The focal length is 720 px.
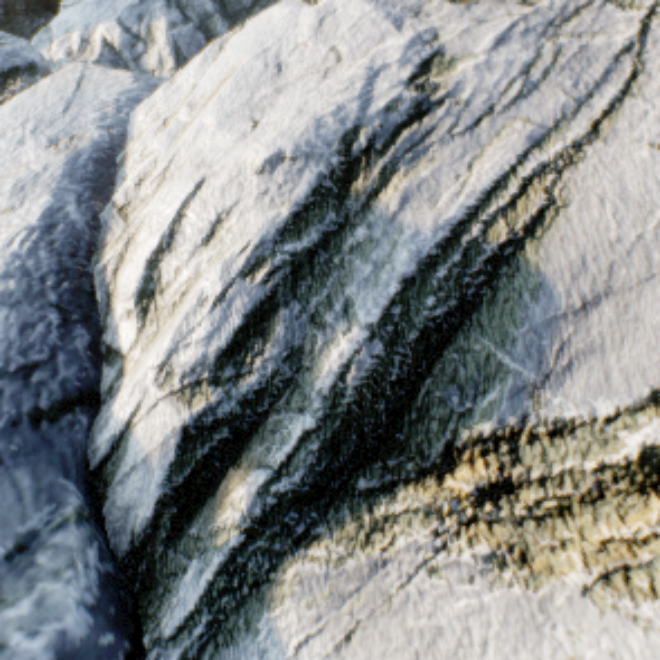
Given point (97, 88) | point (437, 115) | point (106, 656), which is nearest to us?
point (106, 656)

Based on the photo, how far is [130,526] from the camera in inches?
134

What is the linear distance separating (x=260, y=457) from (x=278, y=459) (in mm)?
116

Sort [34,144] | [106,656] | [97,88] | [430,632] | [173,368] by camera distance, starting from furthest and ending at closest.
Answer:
[97,88]
[34,144]
[173,368]
[106,656]
[430,632]

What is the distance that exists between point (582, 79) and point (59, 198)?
3.47m

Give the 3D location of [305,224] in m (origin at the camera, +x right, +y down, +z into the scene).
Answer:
(-0.14, -0.55, 3.64)

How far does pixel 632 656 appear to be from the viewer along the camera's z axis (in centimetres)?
243

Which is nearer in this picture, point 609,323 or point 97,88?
point 609,323

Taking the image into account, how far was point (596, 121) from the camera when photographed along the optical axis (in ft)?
11.3

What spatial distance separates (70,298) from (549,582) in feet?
9.89

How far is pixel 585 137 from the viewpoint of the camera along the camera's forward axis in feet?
11.2

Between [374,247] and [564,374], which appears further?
[374,247]

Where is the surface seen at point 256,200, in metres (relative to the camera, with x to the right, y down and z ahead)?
(-0.42, -0.72, 3.85)

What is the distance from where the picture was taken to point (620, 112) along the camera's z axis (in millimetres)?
3420

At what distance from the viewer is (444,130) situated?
12.0 feet

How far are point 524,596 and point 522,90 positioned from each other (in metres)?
2.31

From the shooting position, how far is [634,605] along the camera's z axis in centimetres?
254

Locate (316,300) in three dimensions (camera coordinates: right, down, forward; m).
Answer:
(-0.09, -0.16, 3.55)

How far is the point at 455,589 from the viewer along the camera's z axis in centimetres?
281

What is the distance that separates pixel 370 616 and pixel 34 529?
1548 millimetres

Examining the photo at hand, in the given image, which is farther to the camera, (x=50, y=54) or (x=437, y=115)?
(x=50, y=54)

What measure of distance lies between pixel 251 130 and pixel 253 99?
39 cm

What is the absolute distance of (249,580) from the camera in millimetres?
3170
